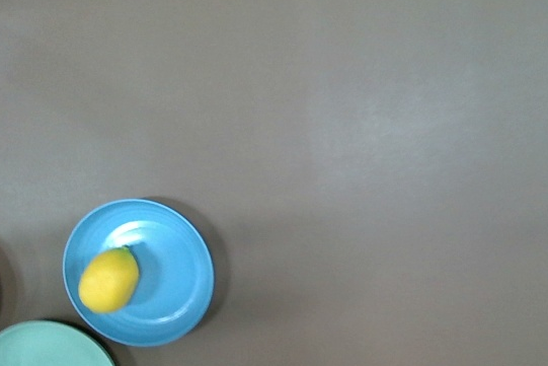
If you put the lemon seen at (109, 278) next to the blue plate seen at (168, 303) on a table, which would be longer?
A: the lemon
B: the blue plate
B
What camera-frame translation would place the lemon seen at (109, 278) exactly where the blue plate seen at (168, 303) is (left/right, up/down, forward/back)?
A: 5 centimeters to the right, 4 centimeters down and 5 centimeters forward
B: 5 centimeters to the right, 4 centimeters up and 5 centimeters forward
C: 5 centimeters to the left, 4 centimeters down and 5 centimeters forward
D: 5 centimeters to the left, 4 centimeters up and 5 centimeters forward
A
